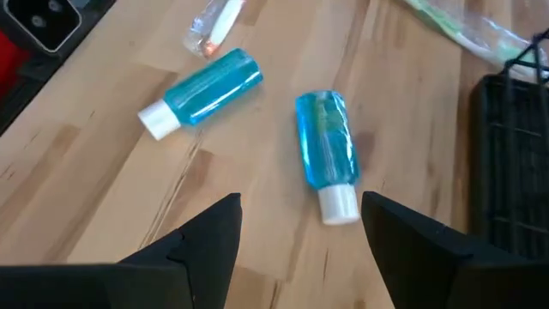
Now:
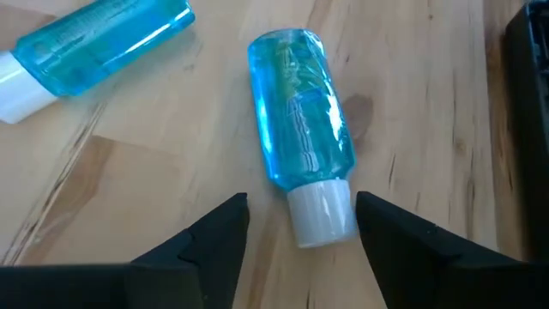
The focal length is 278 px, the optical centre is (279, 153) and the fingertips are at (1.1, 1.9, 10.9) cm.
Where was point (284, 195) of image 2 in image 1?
[316, 192]
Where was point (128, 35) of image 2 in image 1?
[222, 89]
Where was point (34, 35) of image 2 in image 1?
[175, 89]
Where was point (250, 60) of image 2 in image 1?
[297, 107]
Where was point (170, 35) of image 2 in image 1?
[246, 89]
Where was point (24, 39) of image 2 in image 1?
[169, 92]
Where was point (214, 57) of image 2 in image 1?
[272, 103]
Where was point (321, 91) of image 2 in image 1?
[341, 131]
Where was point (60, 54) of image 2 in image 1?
[186, 100]
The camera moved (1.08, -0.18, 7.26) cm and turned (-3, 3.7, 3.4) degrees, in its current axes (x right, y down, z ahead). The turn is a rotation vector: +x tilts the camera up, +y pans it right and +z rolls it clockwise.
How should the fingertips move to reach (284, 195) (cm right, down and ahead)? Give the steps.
Match in image 1: (316, 192)
Lens distortion: small
With the camera's turn undone = (316, 192) rotated by (3, -3.7, -3.4) degrees = (299, 175)
Parallax in y = 175 - 195 = -20 px
Pixels from centre = 175 - 153 = 22 px
Depth = (focal length * move down - pixels from centre * move ahead) / parallax = (278 * (-0.18) - 22 * 7.26) / (-20) = (-50.04 - 159.72) / (-20) = -209.76 / (-20) = 10.5 cm
Right of the camera = (x - centre x) * depth / focal length = (284 - 279) * 10.5 / 278 = 0.2 cm
Down from the camera = (y - centre y) * depth / focal length = (195 - 153) * 10.5 / 278 = 1.6 cm
From the fingertips = (right, down, depth) - fingertips = (0.2, 1.6, 10.5) - (1.1, 1.9, 10.9) = (-0.9, -0.3, -0.4) cm
Between the fingers? yes
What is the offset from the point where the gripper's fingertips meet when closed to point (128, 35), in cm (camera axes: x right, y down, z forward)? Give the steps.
Match in image 1: (222, 89)
Lens distortion: small
With the camera's turn undone = (222, 89) rotated by (3, -3.7, -3.4) degrees = (198, 76)
Parallax in x = 198 - 128 = 70 px
Pixels from centre = 198 - 279 = -81 px
Depth = (focal length * move right - pixels from centre * move ahead) / parallax = (278 * 1.08 - (-81) * 7.26) / 70 = (300.24 - (-588.06)) / 70 = 888.3 / 70 = 12.7 cm
Right of the camera = (x - centre x) * depth / focal length = (128 - 279) * 12.7 / 278 = -6.9 cm
Down from the camera = (y - centre y) * depth / focal length = (35 - 153) * 12.7 / 278 = -5.4 cm
From the fingertips = (right, down, depth) - fingertips = (-6.9, -5.4, 12.7) - (1.1, 1.9, 10.9) = (-8.0, -7.3, 1.8) cm
Between the fingers? no
